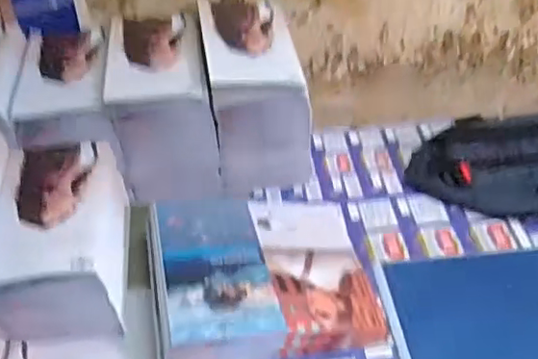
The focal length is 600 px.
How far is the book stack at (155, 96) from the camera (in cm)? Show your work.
Opposite edges: (143, 22), (174, 200)
Real size ≈ 22.3 cm
Size in the image = sqrt((174 - 143)^2 + (200 - 22)^2) = 181 px
Distance = focal length * real size / size in the image = 600 * 22.3 / 181 = 73.9 cm
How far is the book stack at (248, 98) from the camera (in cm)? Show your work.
Opposite edges: (222, 4), (247, 195)
Real size ≈ 23.9 cm
Size in the image = sqrt((247 - 222)^2 + (195 - 4)^2) = 193 px
Distance = focal length * real size / size in the image = 600 * 23.9 / 193 = 74.3 cm
